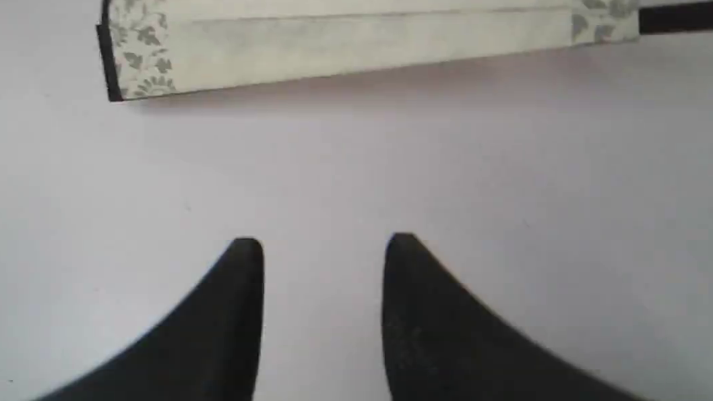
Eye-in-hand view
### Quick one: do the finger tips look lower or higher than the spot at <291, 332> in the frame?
higher

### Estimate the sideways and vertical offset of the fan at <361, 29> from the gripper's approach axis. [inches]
0.6 inches to the right and 1.3 inches up

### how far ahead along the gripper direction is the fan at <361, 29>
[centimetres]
10.4 centimetres

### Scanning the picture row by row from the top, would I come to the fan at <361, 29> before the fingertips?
yes

